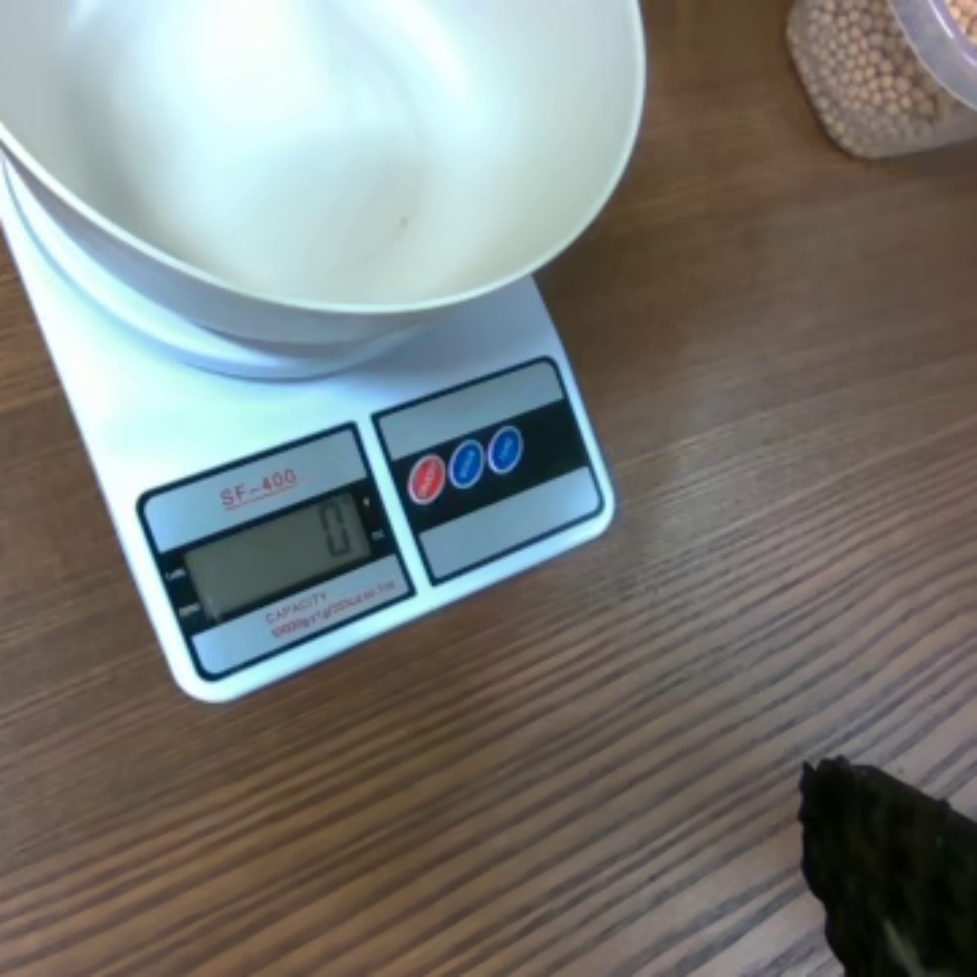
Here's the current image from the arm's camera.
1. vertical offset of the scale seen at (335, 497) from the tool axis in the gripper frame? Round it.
down 4 cm
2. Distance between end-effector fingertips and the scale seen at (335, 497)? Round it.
17 cm
